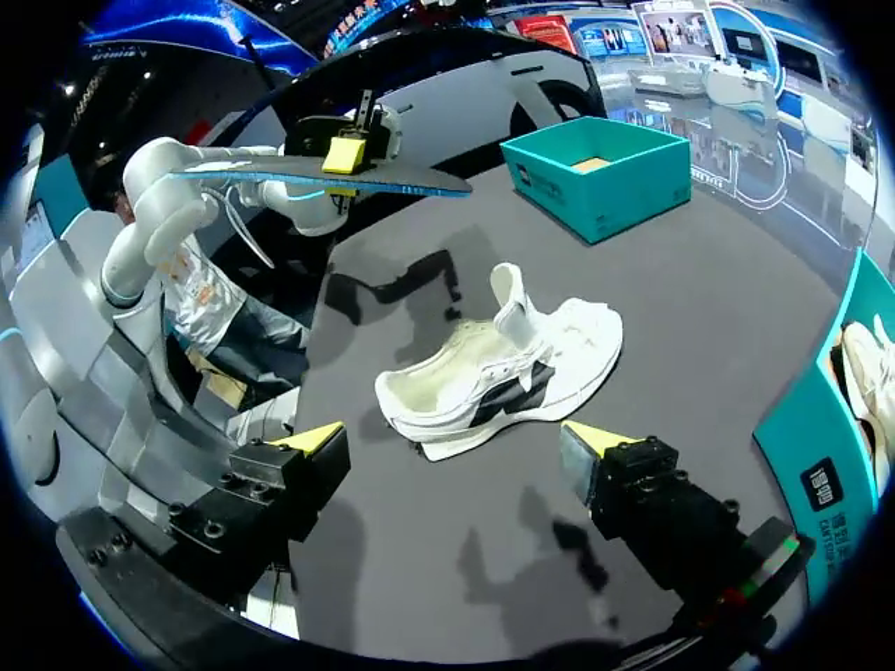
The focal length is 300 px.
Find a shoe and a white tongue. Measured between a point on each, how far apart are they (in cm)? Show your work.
Shoe: at (526, 364), depth ≈ 27.0 cm
White tongue: at (513, 325), depth ≈ 23.9 cm
Offset in the image plane ≈ 4.2 cm
Depth offset = 27.0 - 23.9 = 3.1 cm
Total distance = √(offset in the image plane² + depth offset²) = √(4.2² + 3.1²) = 5.2 cm
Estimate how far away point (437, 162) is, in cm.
241.4
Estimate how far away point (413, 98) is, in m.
1.97
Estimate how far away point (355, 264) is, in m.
0.81
